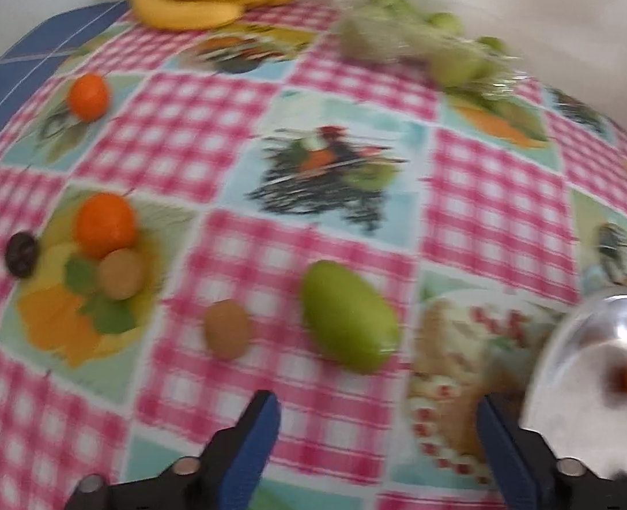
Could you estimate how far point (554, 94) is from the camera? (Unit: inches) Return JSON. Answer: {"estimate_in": 12.7}
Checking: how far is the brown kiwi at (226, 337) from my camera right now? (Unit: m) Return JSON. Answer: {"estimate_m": 0.148}
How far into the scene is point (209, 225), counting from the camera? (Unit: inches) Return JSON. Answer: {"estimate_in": 7.8}
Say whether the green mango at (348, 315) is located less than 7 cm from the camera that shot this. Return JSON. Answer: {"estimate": false}
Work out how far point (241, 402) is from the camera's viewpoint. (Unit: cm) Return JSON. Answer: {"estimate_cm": 15.2}
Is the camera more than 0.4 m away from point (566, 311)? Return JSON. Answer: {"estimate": false}
